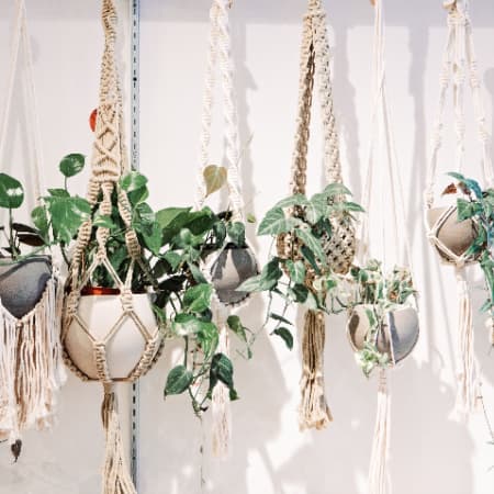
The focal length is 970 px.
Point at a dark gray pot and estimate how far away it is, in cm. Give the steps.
Position in the image: (233, 272)
Endpoints: (224, 303), (239, 247)
Span in pixels = √((239 − 224)² + (303 − 247)²) = 58 px
Physical span ≈ 11.4 cm
Distance = focal length × physical span / span in pixels = 970 × 11.4 / 58 = 190.7 cm
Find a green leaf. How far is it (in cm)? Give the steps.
Position in the image: (67, 216)
Endpoints: (56, 240), (77, 198)
Span in pixels = √((77 − 56)² + (240 − 198)²) = 47 px
Physical span ≈ 8.5 cm
Distance = focal length × physical span / span in pixels = 970 × 8.5 / 47 = 175.4 cm
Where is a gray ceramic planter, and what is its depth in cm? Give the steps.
Position in the image: (396, 330)
Endpoints: (347, 326), (418, 334)
Span in pixels = √((418 − 347)² + (334 − 326)²) = 71 px
Physical span ≈ 14.1 cm
Distance = focal length × physical span / span in pixels = 970 × 14.1 / 71 = 192.6 cm
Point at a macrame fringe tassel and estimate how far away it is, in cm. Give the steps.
Position in the image: (466, 352)
Endpoints: (463, 267), (467, 417)
Span in pixels = √((467 − 463)² + (417 − 267)²) = 150 px
Physical span ≈ 31.3 cm
Distance = focal length × physical span / span in pixels = 970 × 31.3 / 150 = 202.4 cm
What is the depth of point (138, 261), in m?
1.842
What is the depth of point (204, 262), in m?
1.911
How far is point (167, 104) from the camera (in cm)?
216.0
